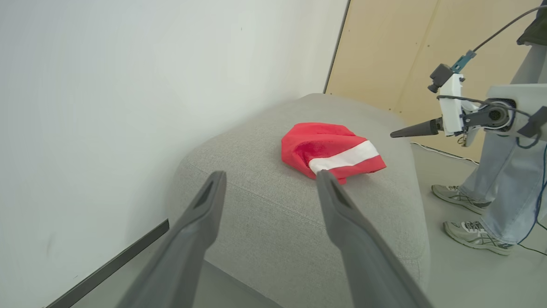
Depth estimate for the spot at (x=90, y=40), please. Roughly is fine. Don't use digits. thirty-five centimetres
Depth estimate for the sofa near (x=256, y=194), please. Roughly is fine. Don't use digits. forty-four centimetres
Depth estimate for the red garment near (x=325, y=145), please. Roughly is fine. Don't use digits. forty-six centimetres
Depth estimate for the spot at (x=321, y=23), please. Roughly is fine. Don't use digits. one hundred twenty-four centimetres
